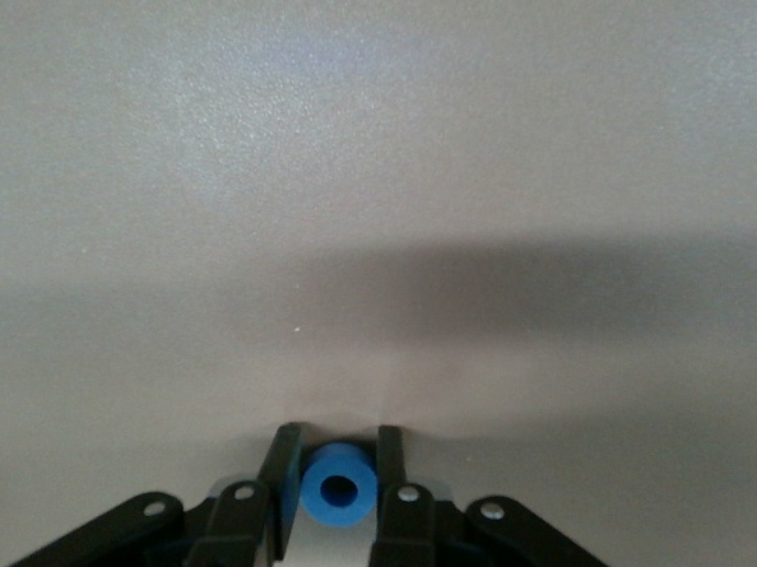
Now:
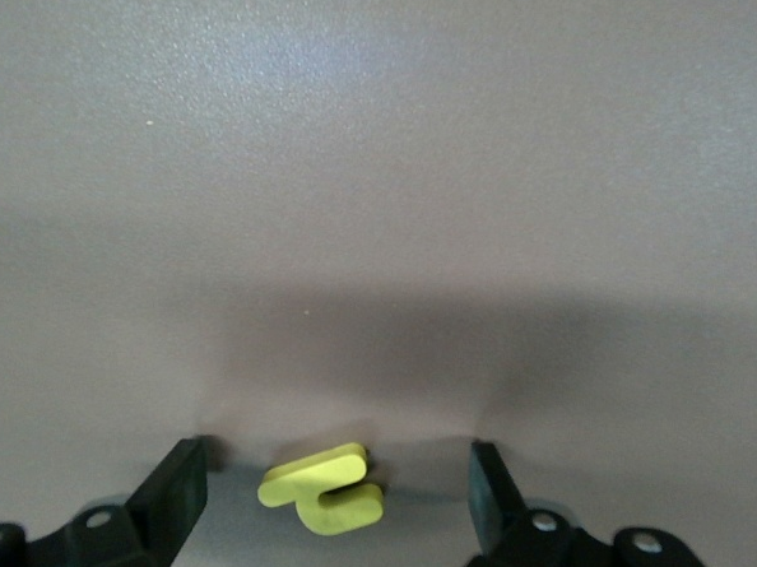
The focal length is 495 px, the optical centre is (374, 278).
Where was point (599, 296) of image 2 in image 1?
[744, 390]
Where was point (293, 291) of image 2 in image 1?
[453, 443]
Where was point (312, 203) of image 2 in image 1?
[454, 365]
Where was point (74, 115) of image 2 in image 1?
[230, 336]
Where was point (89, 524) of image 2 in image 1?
on the gripper
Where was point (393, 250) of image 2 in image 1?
[536, 390]
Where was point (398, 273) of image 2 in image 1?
[545, 409]
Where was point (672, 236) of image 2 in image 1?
out of view
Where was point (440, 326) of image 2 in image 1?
[594, 447]
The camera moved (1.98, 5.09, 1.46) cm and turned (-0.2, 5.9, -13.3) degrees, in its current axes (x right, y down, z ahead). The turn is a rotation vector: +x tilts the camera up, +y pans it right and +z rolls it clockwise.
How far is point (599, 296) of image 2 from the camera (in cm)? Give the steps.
Match in image 1: (744, 390)
Lens distortion: small
Without the rotation = (744, 390) rotated by (0.2, -5.9, 13.3) degrees = (638, 452)
Shift in y = 452 - 296 = 156 px
Pixels from centre = 452 - 278 = 174 px
Depth = (focal length * move down - pixels from centre * move ahead) / shift = (495 * 5.09 - 174 * 1.46) / 156 = (2519.55 - 254.04) / 156 = 2265.51 / 156 = 14.5 cm
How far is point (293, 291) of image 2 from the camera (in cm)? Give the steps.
Match in image 1: (453, 443)
Lens distortion: small
Without the rotation = (453, 443) rotated by (0.2, -5.9, 13.3) degrees = (362, 448)
Shift in y = 448 - 291 = 157 px
Pixels from centre = 448 - 278 = 170 px
Depth = (focal length * move down - pixels from centre * move ahead) / shift = (495 * 5.09 - 170 * 1.46) / 157 = (2519.55 - 248.2) / 157 = 2271.35 / 157 = 14.5 cm
